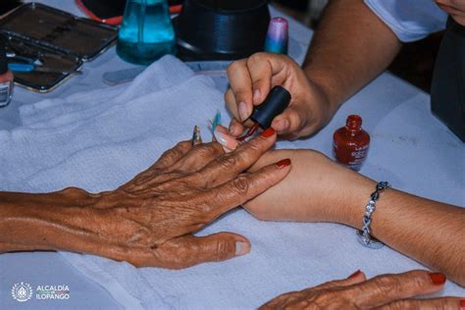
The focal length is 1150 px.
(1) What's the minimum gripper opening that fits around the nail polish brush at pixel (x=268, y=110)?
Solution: 16 mm
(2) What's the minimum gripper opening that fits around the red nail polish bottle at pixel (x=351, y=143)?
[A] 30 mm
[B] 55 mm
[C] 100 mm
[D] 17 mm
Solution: [A] 30 mm
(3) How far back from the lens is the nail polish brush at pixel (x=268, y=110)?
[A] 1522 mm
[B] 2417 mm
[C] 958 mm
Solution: [C] 958 mm
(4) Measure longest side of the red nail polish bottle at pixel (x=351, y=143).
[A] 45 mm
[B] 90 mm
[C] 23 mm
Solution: [A] 45 mm
